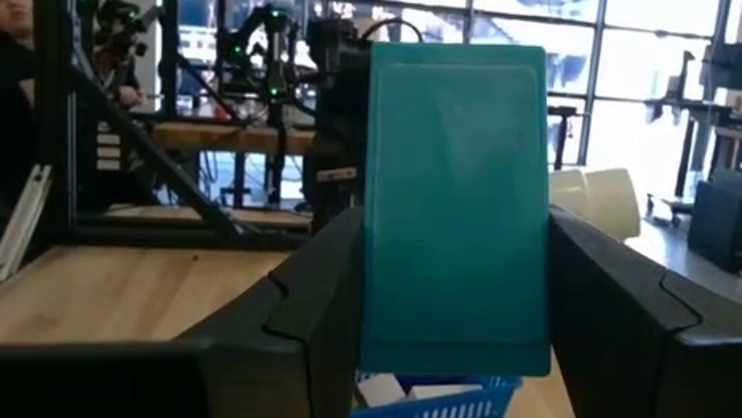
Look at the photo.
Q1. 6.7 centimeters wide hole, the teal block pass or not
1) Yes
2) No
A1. 1

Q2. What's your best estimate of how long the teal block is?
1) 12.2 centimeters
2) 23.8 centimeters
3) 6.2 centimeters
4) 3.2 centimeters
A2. 3

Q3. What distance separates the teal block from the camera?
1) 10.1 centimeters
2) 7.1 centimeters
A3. 1

